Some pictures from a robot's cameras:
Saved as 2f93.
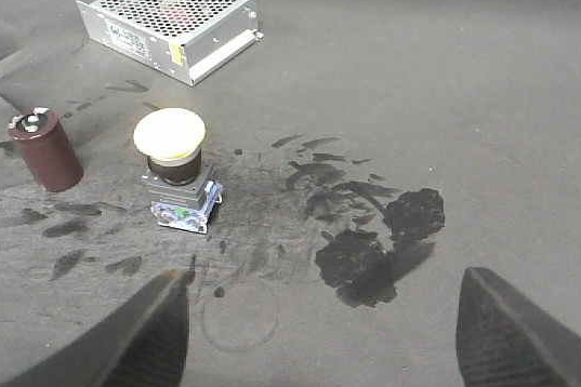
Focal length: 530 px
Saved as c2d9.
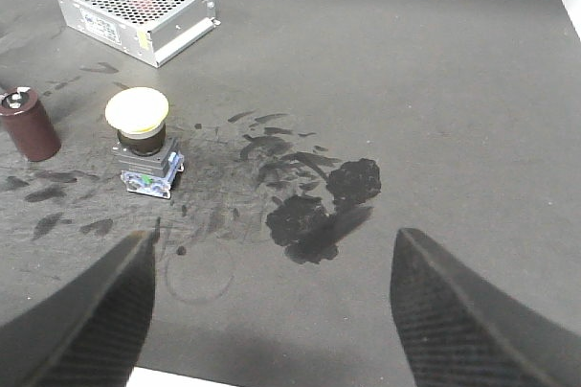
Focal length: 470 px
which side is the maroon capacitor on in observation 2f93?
left
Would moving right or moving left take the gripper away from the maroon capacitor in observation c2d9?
right
